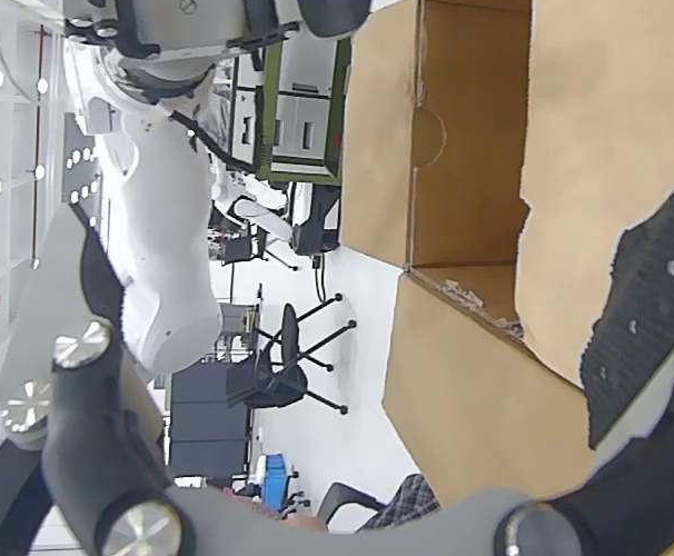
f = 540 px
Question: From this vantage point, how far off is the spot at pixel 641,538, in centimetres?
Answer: 6.2 centimetres

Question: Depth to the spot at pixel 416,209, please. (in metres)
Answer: 0.474 metres

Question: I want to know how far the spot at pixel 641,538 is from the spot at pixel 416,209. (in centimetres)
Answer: 42.4 centimetres

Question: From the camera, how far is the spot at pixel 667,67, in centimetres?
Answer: 16.8 centimetres

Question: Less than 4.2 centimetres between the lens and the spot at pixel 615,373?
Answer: No

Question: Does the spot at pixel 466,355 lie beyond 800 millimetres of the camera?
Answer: No

